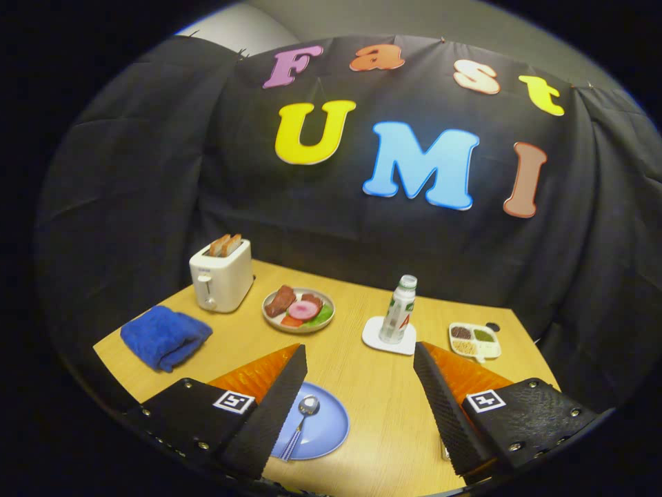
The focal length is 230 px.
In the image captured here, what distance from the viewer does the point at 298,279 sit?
0.897 meters

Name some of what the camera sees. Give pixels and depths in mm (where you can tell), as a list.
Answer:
- blue plate (325, 431)
- pale grey room wall (415, 17)
- light wooden table (366, 386): 379 mm

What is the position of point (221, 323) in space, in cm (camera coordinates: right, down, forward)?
(-32.6, 23.9, 56.7)

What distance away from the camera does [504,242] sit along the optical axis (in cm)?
61.7

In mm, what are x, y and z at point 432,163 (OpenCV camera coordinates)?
(317, -322, 630)

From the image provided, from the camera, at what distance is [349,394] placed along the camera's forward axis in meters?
0.357

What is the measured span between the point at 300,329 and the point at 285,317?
0.073 metres

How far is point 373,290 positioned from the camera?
84.8 centimetres

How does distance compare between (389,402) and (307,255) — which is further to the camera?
(307,255)

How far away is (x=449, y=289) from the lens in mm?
740

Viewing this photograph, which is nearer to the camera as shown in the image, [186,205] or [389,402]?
[389,402]

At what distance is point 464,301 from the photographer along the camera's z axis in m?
0.731

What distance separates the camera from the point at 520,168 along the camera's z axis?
51.5 cm

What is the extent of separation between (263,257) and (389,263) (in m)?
0.542

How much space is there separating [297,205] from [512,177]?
2.582 ft

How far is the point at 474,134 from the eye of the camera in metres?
0.545

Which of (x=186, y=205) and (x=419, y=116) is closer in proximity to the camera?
(x=419, y=116)

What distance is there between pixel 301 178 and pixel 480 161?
638 millimetres
